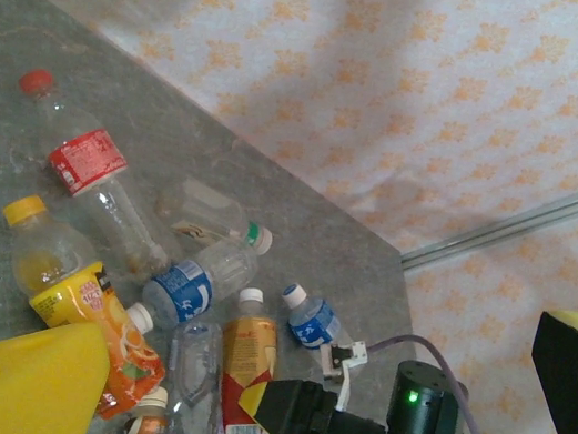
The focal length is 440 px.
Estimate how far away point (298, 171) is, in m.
0.829
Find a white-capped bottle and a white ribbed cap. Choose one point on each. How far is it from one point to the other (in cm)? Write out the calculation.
White-capped bottle: pixel (196, 210), depth: about 52.0 cm
White ribbed cap: pixel (250, 293), depth: about 55.5 cm
Offset in the image plane: about 12.4 cm
Depth offset = 55.5 - 52.0 = 3.5 cm
Distance = sqrt(offset in the image plane^2 + depth offset^2) = sqrt(12.4^2 + 3.5^2) = 12.9 cm
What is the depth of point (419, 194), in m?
0.899
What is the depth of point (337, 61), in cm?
63.7
